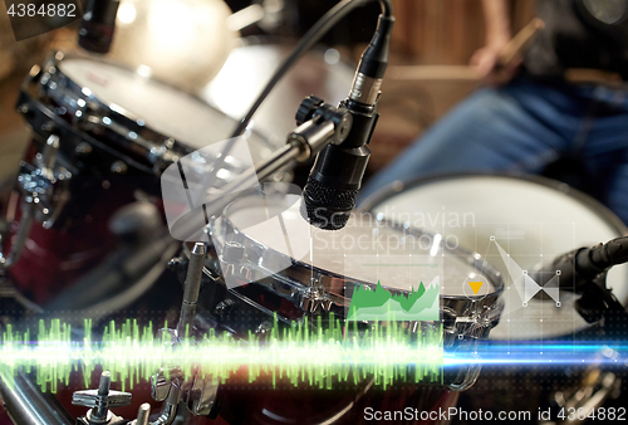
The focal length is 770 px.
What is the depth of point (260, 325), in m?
0.74
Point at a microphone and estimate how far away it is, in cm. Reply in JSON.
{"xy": [353, 151], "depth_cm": 66.9}
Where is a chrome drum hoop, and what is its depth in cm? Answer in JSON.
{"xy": [335, 302], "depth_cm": 70.6}
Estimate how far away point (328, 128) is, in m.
0.61
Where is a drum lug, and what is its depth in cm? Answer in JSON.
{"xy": [315, 297], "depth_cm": 70.3}
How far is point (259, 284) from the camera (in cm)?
72.5
